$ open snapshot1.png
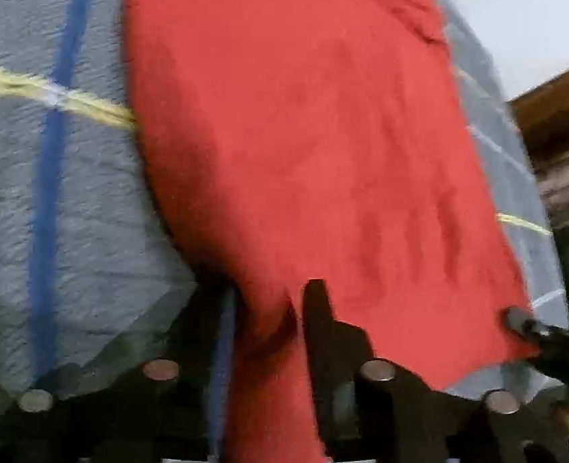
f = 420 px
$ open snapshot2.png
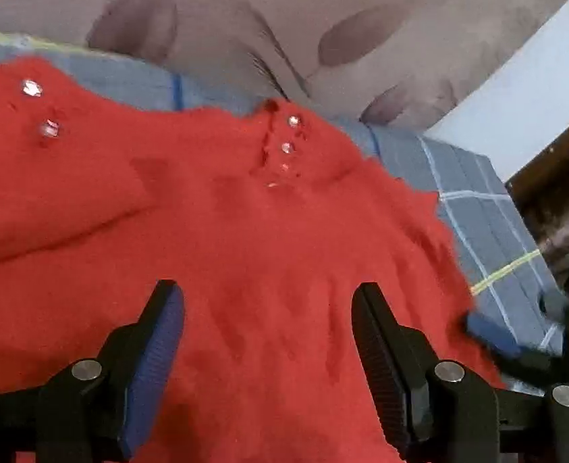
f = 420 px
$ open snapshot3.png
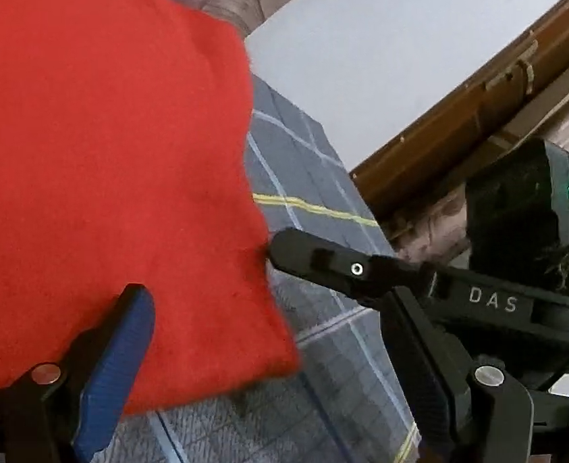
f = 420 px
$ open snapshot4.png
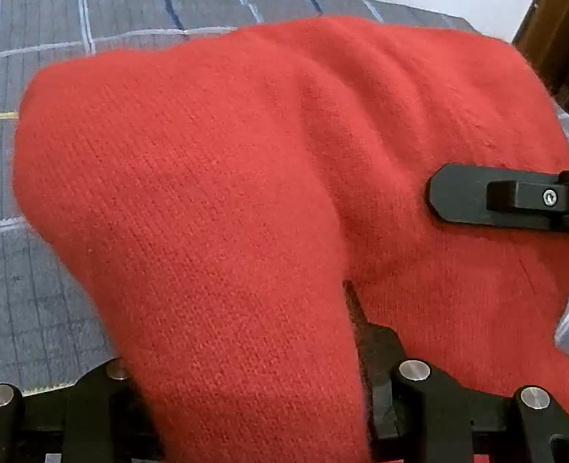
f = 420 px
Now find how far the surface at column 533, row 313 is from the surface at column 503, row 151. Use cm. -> 6
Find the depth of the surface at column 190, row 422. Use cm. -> 7
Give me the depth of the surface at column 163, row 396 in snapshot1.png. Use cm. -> 7
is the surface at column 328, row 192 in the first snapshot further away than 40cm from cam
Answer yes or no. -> No
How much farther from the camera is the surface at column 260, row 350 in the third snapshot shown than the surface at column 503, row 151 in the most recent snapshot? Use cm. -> 6
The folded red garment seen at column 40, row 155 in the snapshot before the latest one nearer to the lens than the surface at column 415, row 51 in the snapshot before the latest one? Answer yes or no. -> Yes
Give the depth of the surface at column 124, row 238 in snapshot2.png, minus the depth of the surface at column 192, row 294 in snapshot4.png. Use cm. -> 10
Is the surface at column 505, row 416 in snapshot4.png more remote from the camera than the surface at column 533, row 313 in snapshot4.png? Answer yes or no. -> No
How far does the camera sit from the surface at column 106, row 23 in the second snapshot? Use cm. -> 22
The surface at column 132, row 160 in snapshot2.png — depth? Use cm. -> 21
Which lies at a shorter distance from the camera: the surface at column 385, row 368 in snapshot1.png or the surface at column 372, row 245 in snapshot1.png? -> surface at column 385, row 368 in snapshot1.png
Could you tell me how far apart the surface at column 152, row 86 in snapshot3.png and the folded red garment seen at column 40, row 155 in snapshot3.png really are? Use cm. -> 7
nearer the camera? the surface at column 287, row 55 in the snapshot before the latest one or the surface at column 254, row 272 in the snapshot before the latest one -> surface at column 254, row 272 in the snapshot before the latest one
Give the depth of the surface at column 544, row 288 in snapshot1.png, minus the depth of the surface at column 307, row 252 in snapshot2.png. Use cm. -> 26
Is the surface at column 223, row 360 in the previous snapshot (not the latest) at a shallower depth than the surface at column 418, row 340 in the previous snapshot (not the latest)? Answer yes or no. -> No
